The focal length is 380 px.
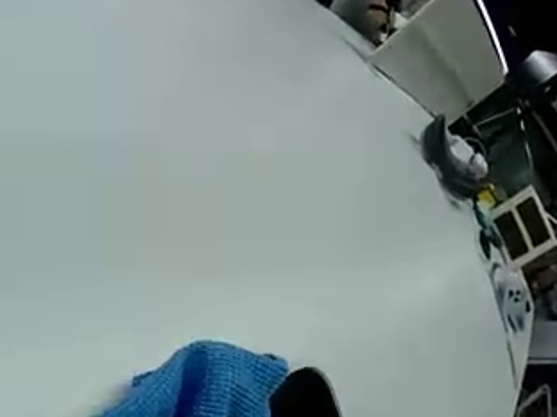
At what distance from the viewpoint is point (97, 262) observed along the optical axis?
138 mm

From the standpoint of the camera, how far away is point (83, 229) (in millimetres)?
142

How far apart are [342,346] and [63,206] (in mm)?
176

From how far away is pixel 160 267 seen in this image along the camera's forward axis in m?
0.159

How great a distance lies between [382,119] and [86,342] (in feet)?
2.049

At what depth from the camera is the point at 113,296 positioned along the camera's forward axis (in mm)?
135

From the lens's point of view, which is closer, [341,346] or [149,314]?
[149,314]

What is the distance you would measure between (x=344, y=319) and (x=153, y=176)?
147 millimetres

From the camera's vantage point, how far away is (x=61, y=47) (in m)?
0.203

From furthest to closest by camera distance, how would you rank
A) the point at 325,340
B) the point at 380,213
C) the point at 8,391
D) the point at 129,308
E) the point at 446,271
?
1. the point at 446,271
2. the point at 380,213
3. the point at 325,340
4. the point at 129,308
5. the point at 8,391

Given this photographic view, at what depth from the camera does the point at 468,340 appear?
1.349 feet

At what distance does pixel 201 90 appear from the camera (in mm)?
276

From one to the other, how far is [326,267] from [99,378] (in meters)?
0.172

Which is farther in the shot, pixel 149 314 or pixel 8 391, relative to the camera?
pixel 149 314

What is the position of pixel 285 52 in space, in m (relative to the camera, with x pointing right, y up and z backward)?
(0.020, 0.212, -0.490)

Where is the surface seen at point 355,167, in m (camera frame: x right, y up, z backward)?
(0.083, 0.045, -0.402)

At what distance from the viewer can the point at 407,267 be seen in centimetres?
36.1

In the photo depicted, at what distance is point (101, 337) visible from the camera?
0.400 ft

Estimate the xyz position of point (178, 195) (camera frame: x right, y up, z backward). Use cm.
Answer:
(-5.1, 0.7, -19.2)

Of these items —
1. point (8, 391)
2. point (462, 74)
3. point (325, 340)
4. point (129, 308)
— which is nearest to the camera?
point (8, 391)

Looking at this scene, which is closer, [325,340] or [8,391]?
[8,391]

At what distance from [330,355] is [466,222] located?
664 mm

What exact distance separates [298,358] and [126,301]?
97 mm
